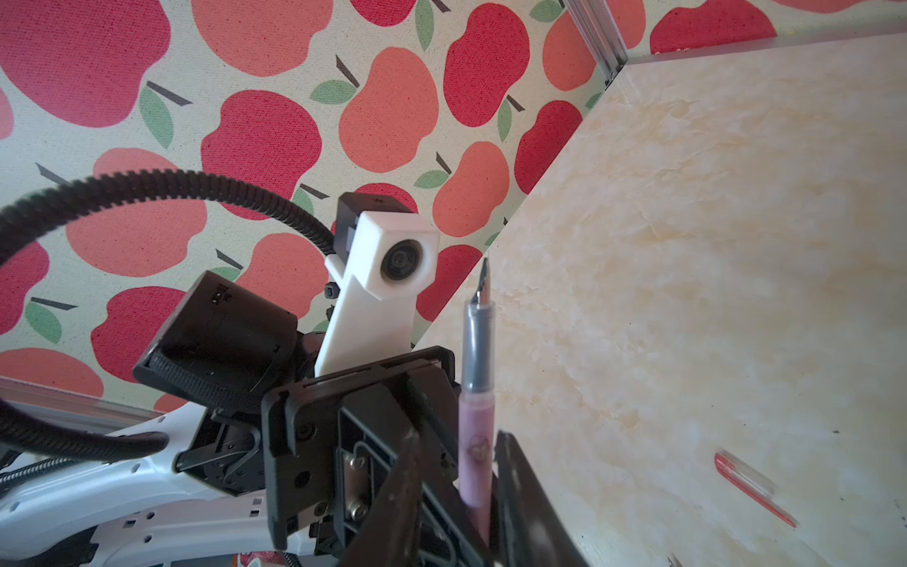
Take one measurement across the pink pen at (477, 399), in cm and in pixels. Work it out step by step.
True size ≈ 1.1 cm
Edge pixels: (459, 399), (494, 400)
Size in the image = √((494 − 459)² + (400 − 399)²) = 35 px
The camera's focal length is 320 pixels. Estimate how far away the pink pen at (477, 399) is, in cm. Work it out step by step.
Distance = focal length × true size / size in the image = 320 × 1.1 / 35 = 10.1 cm
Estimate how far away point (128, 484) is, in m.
0.22
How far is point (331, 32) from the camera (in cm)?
45.5
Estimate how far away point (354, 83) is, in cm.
48.9
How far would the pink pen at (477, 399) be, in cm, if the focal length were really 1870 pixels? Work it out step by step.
Distance = focal length × true size / size in the image = 1870 × 1.1 / 35 = 58.8 cm
